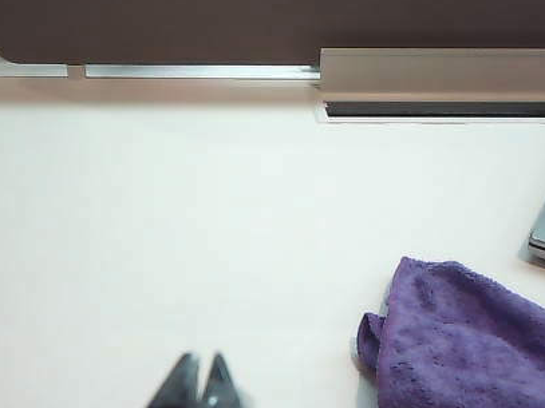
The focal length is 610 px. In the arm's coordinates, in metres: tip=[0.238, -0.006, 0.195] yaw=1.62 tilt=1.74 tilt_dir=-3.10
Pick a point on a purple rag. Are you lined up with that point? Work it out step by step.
Purple rag: pixel (484, 372)
Where the gripper would land, going straight down: below the image
Offset right in the image ≈ 0.115 m
Offset up in the image ≈ 0.168 m
Image right, in the arm's axes = (cos(yaw), sin(yaw)) = (cos(1.62), sin(1.62)) = (-0.049, 0.999)
Image up, in the arm's axes = (-sin(yaw), cos(yaw)) = (-0.999, -0.049)
Move = offset right × image right + offset up × image up = 0.115 × (-0.049, 0.999) + 0.168 × (-0.999, -0.049) = (-0.173, 0.107) m
New position = tip + move = (0.238, -0.006) + (-0.173, 0.107) = (0.065, 0.101) m
Length of the move = √((-0.173)² + 0.107²) = 0.203 m
Lined up (within 0.02 m)? 0.203 ≥ 0.02, so no
